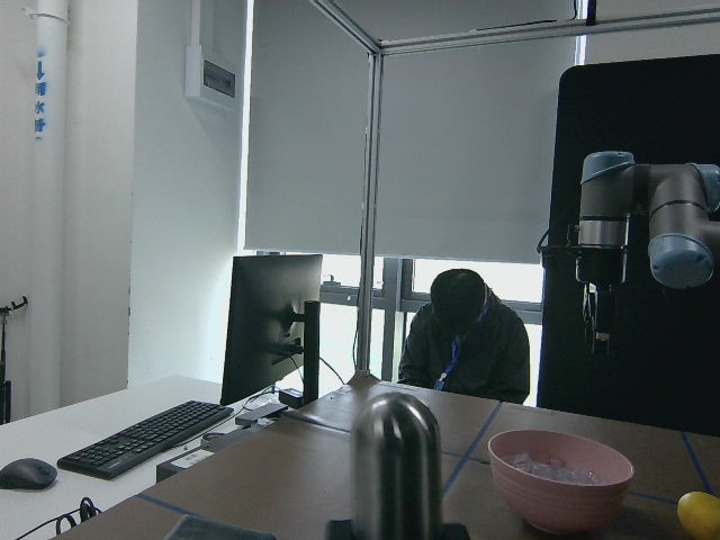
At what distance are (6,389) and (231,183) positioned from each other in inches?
59.15

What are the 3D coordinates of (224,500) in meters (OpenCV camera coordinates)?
(-0.202, 0.338, 0.777)

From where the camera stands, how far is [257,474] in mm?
870

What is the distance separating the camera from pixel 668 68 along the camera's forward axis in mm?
2031

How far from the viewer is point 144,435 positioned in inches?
48.13

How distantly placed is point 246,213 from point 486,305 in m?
1.55

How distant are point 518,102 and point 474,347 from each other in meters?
1.15

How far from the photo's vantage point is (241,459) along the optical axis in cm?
92.3

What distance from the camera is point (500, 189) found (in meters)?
2.44

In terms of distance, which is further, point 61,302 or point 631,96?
point 61,302

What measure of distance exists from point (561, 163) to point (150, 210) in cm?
181.3

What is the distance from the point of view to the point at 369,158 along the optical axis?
147.2 cm

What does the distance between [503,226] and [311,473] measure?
71.89 inches

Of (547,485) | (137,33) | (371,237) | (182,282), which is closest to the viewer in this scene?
(547,485)

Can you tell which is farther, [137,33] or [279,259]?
[137,33]

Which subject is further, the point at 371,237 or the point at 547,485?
the point at 371,237

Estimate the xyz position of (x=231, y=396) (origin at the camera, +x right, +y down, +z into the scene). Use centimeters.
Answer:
(-27.6, 26.4, 111.8)

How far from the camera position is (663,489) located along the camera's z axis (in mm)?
877

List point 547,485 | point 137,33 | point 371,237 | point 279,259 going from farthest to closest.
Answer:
point 137,33 → point 371,237 → point 279,259 → point 547,485

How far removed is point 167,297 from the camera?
8.270 ft

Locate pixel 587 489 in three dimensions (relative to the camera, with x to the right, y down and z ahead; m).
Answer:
(0.289, 0.276, 0.665)

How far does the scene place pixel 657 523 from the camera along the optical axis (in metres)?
0.76

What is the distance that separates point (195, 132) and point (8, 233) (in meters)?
1.00
